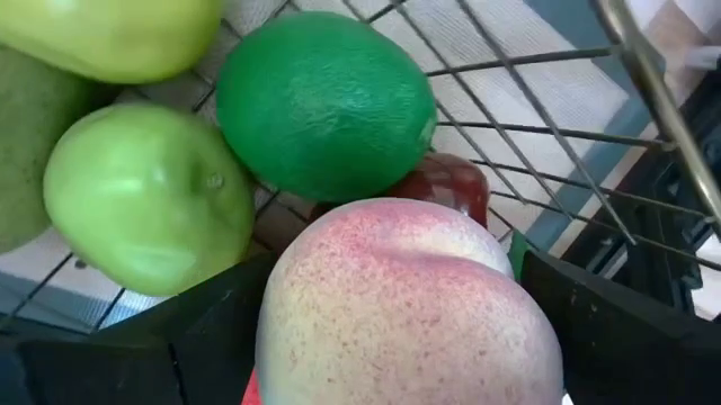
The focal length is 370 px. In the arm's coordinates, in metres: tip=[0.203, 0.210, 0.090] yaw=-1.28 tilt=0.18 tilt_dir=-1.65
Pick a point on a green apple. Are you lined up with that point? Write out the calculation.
Green apple: pixel (148, 197)
Where the gripper would land: (352, 162)
Gap right in the picture ≈ -0.081 m
Gap up in the picture ≈ 0.012 m (measured in the arm's xy plane; from this camera angle, the point appears below the landing spot)
Picture right, in the arm's axes = (cos(yaw), sin(yaw)) = (cos(-1.28), sin(-1.28)) = (0.287, -0.958)
Picture up, in the arm's axes = (-sin(yaw), cos(yaw)) = (0.958, 0.287)
Move = gap right × picture right + gap up × picture up = -0.081 × (0.287, -0.958) + 0.012 × (0.958, 0.287) = (-0.012, 0.081) m
Goal = tip + move = (0.203, 0.210) + (-0.012, 0.081) = (0.191, 0.291) m
Length of the move = √((-0.012)² + 0.081²) = 0.082 m
Lined up (within 0.02 m)? 0.082 ≥ 0.02, so no
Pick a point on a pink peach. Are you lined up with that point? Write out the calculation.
Pink peach: pixel (407, 309)
Where the gripper would land: (352, 162)
Gap right in the picture ≈ -0.008 m (measured in the arm's xy plane; from this camera angle, the point appears right of the landing spot)
Gap up in the picture ≈ 0.015 m (measured in the arm's xy plane; from this camera angle, the point appears below the landing spot)
Picture right, in the arm's axes = (cos(yaw), sin(yaw)) = (cos(-1.28), sin(-1.28)) = (0.287, -0.958)
Picture up, in the arm's axes = (-sin(yaw), cos(yaw)) = (0.958, 0.287)
Move = gap right × picture right + gap up × picture up = -0.008 × (0.287, -0.958) + 0.015 × (0.958, 0.287) = (0.012, 0.012) m
Goal = tip + move = (0.203, 0.210) + (0.012, 0.012) = (0.215, 0.222) m
Length of the move = √(0.012² + 0.012²) = 0.017 m
Lined up (within 0.02 m)? 0.017 < 0.02, so yes
